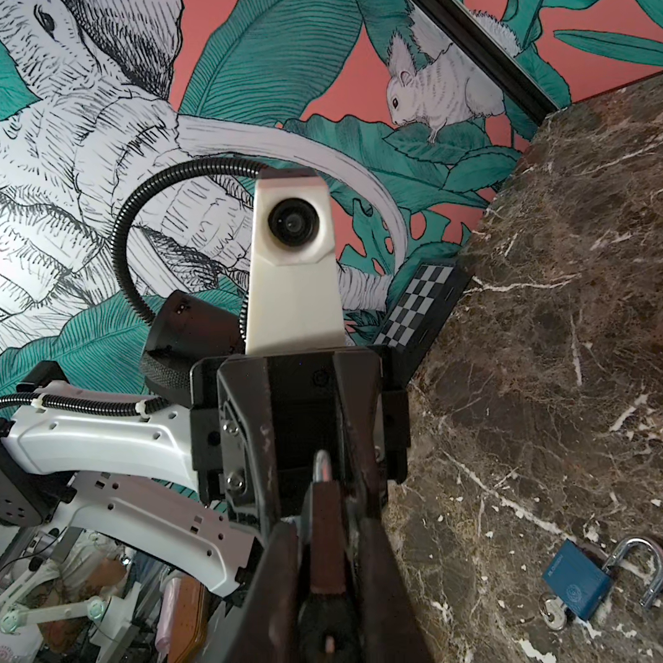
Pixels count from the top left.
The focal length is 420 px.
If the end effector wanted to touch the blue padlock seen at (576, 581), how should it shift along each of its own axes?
18.4cm right, then 21.2cm down, then 11.9cm forward
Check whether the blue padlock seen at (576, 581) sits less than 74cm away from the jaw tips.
yes
